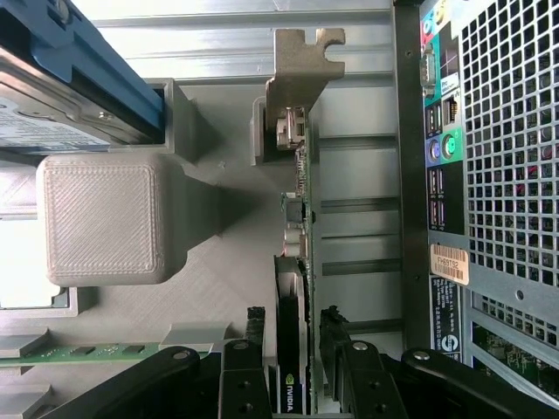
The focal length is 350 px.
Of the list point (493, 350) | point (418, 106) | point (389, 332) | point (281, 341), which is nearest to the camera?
point (281, 341)

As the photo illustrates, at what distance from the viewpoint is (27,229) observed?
0.19 meters

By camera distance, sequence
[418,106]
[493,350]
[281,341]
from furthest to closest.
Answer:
1. [418,106]
2. [493,350]
3. [281,341]

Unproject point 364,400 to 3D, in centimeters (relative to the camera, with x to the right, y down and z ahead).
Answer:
(1.9, 4.2, 7.7)

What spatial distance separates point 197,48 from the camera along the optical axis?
0.21 m

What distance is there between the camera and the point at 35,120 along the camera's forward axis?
127 millimetres

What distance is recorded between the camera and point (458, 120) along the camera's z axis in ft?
0.55

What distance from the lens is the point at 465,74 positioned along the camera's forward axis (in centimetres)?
16.0

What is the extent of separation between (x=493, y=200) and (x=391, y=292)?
97 mm

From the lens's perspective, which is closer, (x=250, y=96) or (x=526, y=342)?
(x=526, y=342)

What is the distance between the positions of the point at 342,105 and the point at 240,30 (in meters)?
0.08

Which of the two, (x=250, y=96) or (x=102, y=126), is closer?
(x=102, y=126)

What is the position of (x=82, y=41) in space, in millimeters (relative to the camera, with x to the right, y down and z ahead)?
(-56, -49, 97)

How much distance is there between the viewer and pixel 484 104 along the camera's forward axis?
14.8 centimetres

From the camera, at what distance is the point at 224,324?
0.705 ft

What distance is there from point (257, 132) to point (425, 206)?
0.11 metres

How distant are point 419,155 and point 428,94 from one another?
34 millimetres

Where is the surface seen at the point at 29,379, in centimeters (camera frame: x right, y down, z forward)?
(-15.4, 10.3, 21.0)

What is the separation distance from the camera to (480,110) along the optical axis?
0.495 ft

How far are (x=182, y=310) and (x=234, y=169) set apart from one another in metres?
0.09

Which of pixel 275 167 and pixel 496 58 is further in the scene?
pixel 275 167

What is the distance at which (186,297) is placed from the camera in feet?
0.70

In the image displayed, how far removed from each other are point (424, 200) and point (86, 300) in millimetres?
211
